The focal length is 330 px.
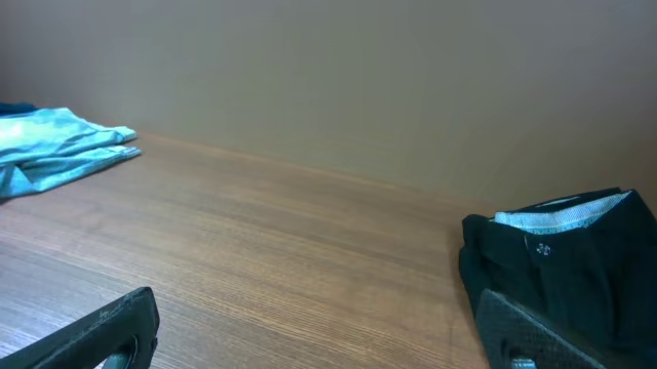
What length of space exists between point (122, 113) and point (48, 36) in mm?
213

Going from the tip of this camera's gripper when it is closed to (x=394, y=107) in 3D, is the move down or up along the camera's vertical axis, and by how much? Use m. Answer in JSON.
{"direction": "up", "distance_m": 0.164}

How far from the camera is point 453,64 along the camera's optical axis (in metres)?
0.509

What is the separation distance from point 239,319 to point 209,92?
18.91 inches

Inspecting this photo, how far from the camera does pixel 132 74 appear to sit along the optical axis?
0.689 metres

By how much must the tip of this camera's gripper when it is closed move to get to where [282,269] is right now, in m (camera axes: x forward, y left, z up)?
(0.293, 0.050, -0.065)

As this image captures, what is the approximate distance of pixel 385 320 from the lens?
1.099ft

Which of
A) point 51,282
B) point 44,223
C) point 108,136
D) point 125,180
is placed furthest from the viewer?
point 108,136

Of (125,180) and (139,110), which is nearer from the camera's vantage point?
(125,180)

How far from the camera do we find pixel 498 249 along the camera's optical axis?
15.25 inches

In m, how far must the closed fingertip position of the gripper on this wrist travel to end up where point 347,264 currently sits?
0.319

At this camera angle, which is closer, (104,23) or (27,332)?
(27,332)

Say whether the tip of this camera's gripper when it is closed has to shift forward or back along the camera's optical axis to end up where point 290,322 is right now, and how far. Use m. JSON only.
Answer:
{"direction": "forward", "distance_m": 0.226}

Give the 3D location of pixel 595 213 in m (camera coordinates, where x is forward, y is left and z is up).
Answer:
(0.404, -0.332, -0.038)

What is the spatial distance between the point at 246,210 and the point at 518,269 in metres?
0.356

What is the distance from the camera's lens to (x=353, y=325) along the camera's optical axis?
32.5cm

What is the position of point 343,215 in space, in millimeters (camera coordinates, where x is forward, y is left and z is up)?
(506, -27, -50)

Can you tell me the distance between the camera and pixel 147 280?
1.152ft

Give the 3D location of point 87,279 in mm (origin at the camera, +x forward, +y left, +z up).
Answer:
(345, 249, -101)

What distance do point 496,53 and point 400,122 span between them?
17.3cm

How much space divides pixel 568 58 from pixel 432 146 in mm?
222

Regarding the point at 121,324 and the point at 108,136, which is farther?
the point at 108,136

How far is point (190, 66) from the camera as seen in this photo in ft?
2.108

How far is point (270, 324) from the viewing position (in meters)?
0.317

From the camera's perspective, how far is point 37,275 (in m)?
0.343

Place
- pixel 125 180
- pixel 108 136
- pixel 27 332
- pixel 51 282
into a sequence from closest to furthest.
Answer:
pixel 27 332, pixel 51 282, pixel 125 180, pixel 108 136

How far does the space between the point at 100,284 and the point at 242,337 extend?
16.5cm
